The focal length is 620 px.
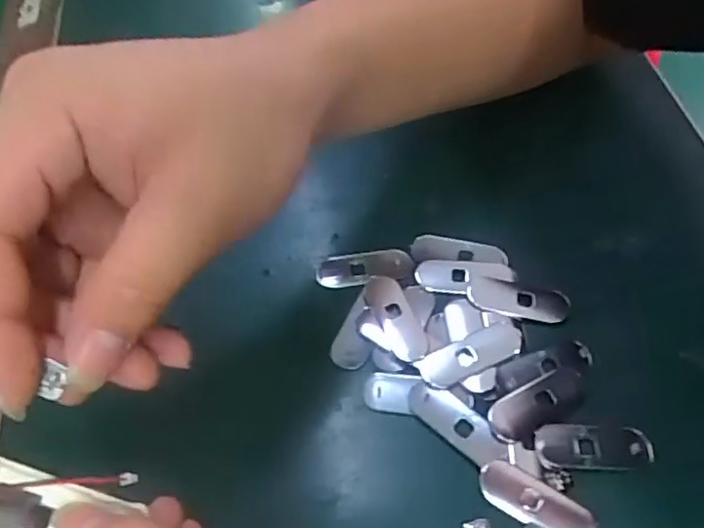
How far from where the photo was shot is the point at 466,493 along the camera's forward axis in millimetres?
261

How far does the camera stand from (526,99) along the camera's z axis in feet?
1.204

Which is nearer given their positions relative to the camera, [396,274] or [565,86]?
[396,274]

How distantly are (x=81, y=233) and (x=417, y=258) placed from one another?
170 millimetres

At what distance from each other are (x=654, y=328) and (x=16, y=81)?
11.36 inches

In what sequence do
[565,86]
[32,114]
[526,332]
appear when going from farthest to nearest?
[565,86] → [526,332] → [32,114]

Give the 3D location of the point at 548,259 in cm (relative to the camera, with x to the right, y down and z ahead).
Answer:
(10.6, -0.2, 32.9)

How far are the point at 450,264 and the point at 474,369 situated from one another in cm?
6.0

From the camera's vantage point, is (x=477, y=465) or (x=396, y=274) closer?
(x=477, y=465)

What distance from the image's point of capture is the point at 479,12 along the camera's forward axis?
1.080ft

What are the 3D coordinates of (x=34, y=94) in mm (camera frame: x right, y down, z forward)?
(-90, -48, 178)

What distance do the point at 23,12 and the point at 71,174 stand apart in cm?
34.2

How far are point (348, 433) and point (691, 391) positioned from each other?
163 millimetres

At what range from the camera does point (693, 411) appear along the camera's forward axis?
0.921 ft

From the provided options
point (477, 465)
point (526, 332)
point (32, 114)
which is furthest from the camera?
point (526, 332)

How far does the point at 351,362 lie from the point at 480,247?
0.095 metres

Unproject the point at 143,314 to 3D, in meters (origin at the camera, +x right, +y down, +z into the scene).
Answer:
(-0.064, 0.016, 0.190)

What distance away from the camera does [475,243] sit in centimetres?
33.0

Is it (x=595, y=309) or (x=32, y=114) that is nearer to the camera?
(x=32, y=114)

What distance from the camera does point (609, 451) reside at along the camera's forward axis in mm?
268

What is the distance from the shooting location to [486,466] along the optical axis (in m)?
0.267

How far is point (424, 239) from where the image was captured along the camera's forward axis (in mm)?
330

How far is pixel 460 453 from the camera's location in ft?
0.885
